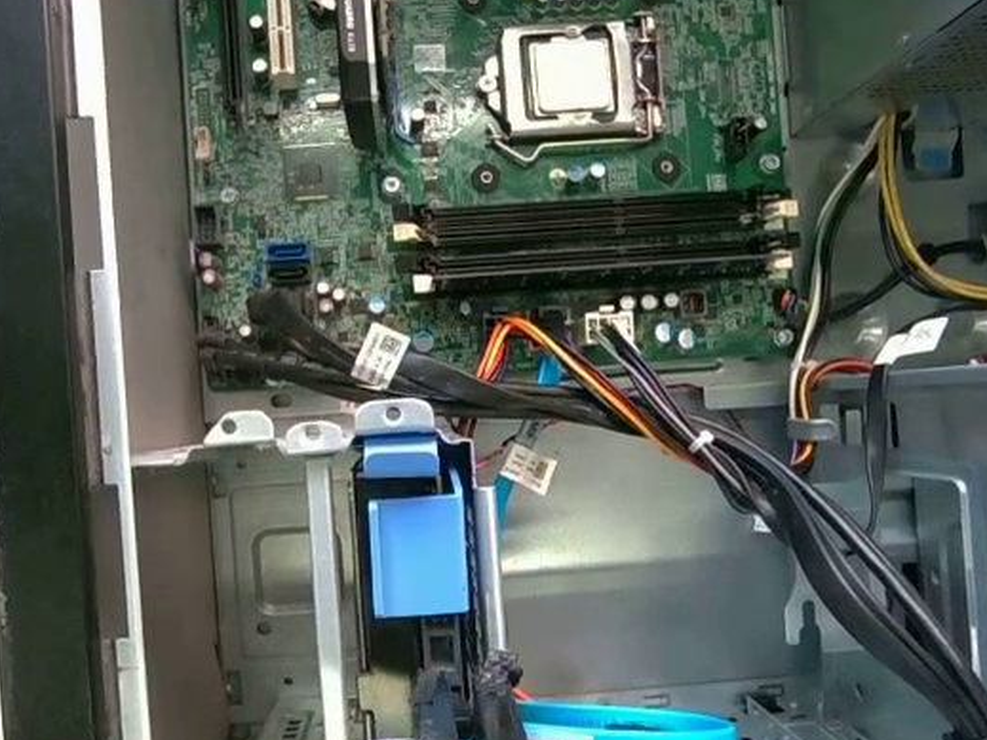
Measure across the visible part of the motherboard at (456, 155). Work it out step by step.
True size ≈ 24.4 cm
Opposite edges: (191, 155), (782, 155)
Apparent size = 782 - 191 = 591 px
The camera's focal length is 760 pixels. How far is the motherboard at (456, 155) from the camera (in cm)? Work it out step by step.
Depth = focal length * true size / apparent size = 760 * 24.4 / 591 = 31.4 cm
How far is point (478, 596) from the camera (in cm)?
17.8
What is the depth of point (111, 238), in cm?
15.7
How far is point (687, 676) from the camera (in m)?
0.327
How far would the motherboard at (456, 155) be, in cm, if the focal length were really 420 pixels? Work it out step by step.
Depth = focal length * true size / apparent size = 420 * 24.4 / 591 = 17.3 cm
